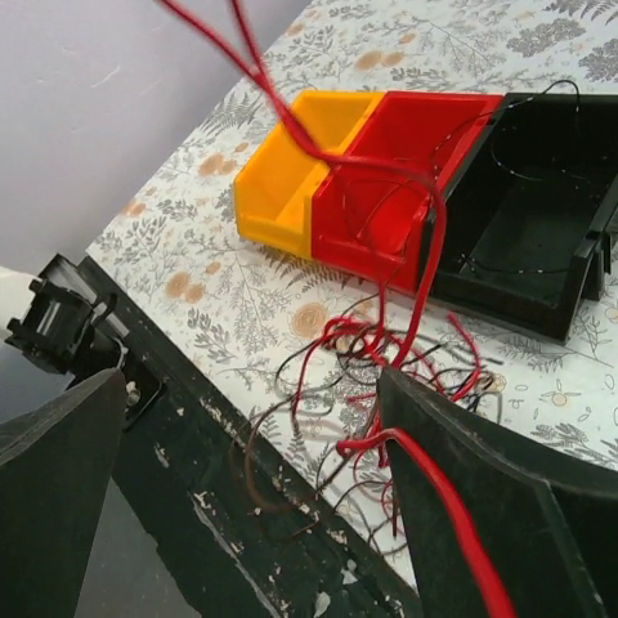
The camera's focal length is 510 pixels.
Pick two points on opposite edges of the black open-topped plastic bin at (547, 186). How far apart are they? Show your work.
Real size ≈ 18.1 cm
Opposite edges: (498, 321), (590, 96)
Size in the image = √((590 − 498)² + (321 − 96)²) = 243 px
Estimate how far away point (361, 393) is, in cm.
43.9
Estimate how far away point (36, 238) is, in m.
0.83
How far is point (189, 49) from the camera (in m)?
0.84
